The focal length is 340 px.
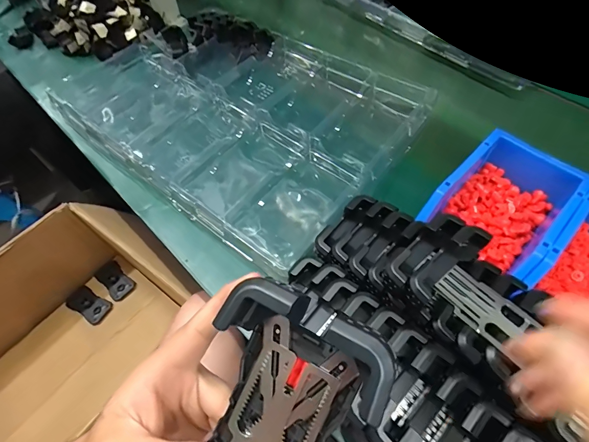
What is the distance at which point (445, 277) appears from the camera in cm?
31.7

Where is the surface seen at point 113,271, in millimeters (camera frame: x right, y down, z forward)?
(-473, 132, 885)

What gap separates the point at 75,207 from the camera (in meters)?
0.72

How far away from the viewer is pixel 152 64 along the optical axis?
2.080 ft

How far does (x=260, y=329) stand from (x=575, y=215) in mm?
369

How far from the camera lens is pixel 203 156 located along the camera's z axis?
0.48 meters

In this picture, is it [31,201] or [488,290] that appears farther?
[31,201]

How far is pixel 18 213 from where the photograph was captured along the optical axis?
3.370ft

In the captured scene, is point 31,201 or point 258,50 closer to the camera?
point 258,50

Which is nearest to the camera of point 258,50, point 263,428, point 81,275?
point 263,428

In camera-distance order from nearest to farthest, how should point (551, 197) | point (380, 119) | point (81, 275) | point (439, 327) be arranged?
point (439, 327) < point (551, 197) < point (380, 119) < point (81, 275)

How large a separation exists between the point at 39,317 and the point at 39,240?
0.787 feet

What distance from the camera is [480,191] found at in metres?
0.43

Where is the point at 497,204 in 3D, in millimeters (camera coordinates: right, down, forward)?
(257, -21, 428)

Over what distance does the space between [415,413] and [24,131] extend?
1.08 metres

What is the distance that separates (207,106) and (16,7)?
695 millimetres

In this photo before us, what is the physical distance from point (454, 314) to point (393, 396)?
89 millimetres

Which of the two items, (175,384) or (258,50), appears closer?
(175,384)

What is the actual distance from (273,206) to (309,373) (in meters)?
0.32

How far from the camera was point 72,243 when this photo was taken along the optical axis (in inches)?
30.05

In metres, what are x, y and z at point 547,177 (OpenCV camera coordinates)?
(0.312, -0.053, 0.419)

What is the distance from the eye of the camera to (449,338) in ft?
0.97

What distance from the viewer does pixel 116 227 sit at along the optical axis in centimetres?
77.5
